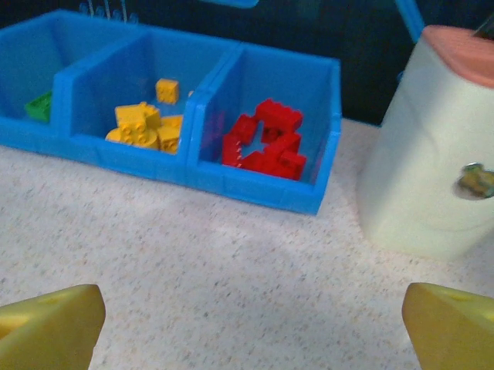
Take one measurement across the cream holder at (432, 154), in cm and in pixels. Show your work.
Physical size ~ 23.4 cm
Edge pixels: (425, 28), (425, 256)
Size in pixels = 256 - 28 = 228 px
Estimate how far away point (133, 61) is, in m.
0.442
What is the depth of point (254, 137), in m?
0.465
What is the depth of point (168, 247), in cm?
31.8
